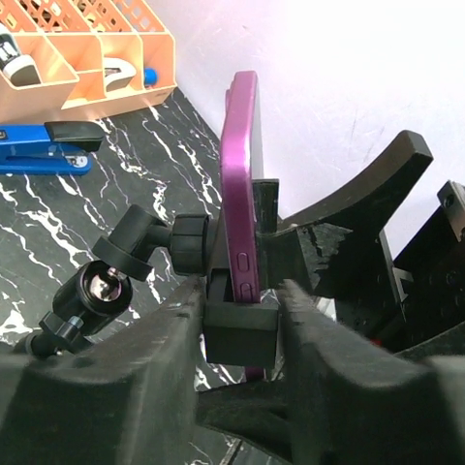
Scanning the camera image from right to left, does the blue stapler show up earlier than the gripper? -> no
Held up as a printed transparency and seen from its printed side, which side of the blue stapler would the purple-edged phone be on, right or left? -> right
